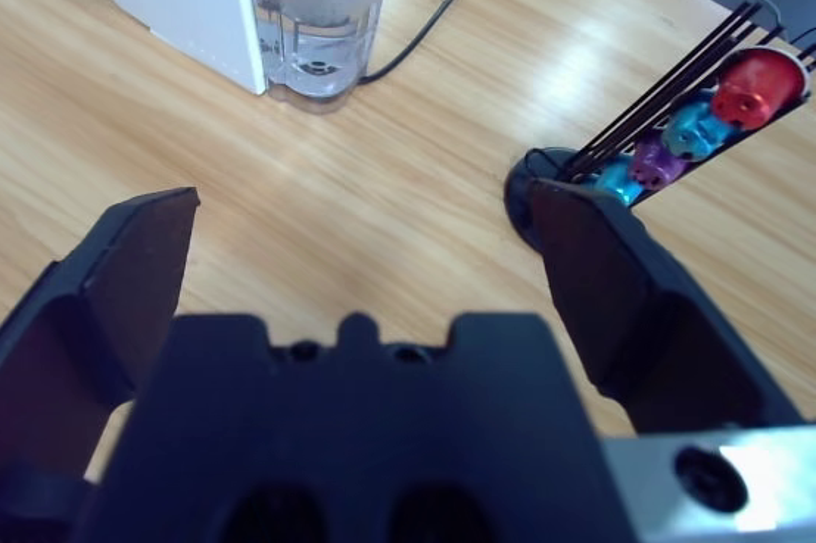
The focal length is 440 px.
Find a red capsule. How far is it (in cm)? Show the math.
Pixel: (762, 80)
Opposite edges: (733, 59), (777, 113)
Apparent size = √((777 - 733)² + (113 - 59)²) = 70 px
Physical size ≈ 3.1 cm
Depth = focal length × physical size / apparent size = 440 × 3.1 / 70 = 19.5 cm
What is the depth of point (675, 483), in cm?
4.4
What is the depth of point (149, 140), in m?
0.368
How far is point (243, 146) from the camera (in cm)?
37.6
